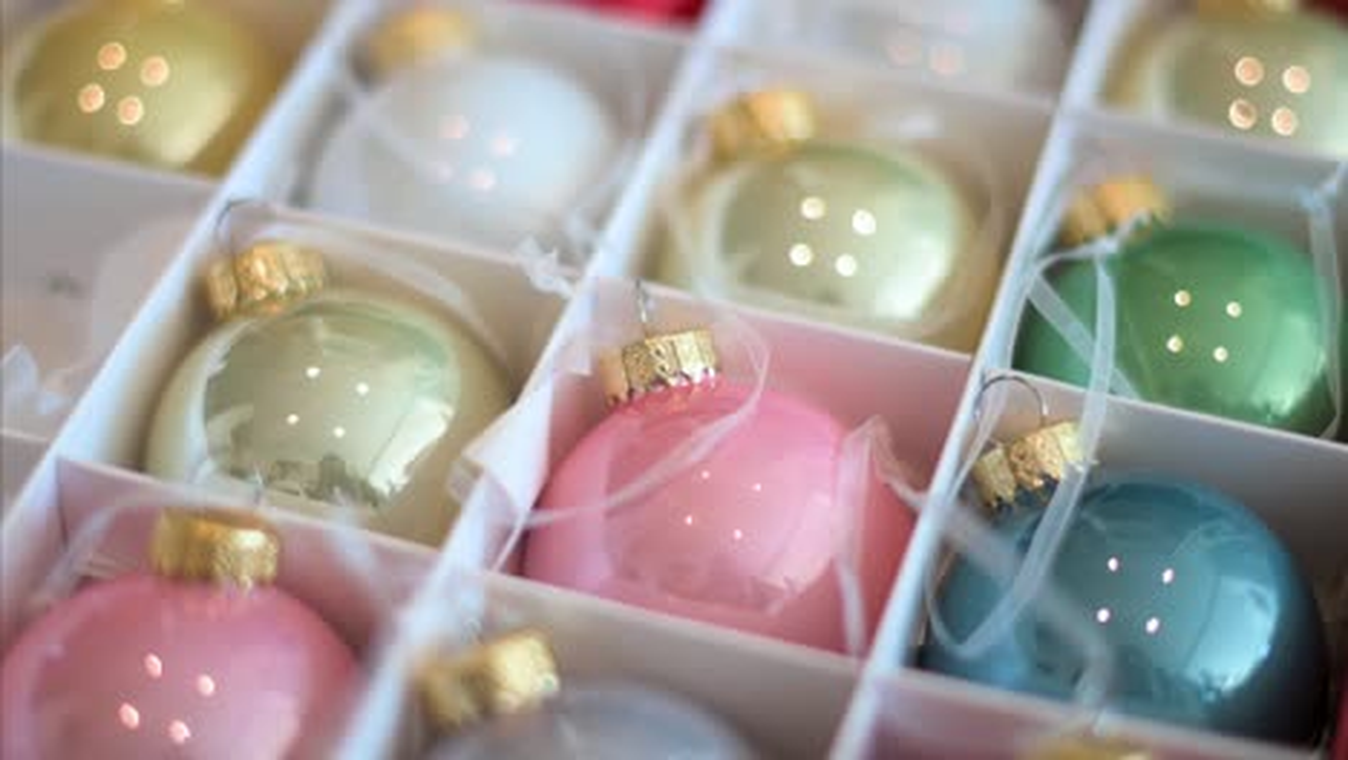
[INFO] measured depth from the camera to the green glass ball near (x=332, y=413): 48.4 centimeters.
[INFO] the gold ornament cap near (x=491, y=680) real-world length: 2.1 centimeters.
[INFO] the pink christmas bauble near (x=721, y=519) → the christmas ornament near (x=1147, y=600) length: 6.8 centimeters.
